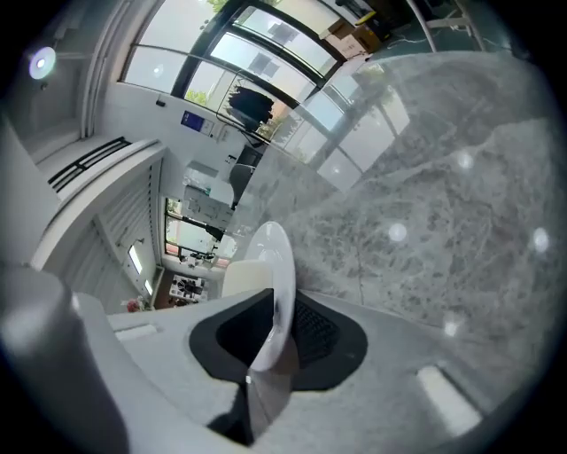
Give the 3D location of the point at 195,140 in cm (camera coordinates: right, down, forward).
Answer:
(-177.9, -177.4, 222.8)

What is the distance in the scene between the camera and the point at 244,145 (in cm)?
247.3

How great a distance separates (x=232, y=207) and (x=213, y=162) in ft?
6.429

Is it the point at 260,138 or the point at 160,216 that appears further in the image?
the point at 160,216

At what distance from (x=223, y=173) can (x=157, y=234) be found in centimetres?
341.2

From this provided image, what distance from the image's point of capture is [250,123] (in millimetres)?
2080

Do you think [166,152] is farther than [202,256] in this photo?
No

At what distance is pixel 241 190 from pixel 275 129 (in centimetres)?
202.4

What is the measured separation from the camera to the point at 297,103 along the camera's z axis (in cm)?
217.4

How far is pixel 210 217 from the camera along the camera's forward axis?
3.140 meters

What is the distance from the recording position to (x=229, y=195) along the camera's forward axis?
278.9cm

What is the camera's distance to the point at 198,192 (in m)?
2.652

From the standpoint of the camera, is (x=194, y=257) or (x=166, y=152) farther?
(x=194, y=257)

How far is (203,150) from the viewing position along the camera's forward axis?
240.5 centimetres

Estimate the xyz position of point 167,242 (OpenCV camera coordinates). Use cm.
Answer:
(-431.3, 63.9, 420.2)

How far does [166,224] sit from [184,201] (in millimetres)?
1949

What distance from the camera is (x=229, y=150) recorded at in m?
2.504
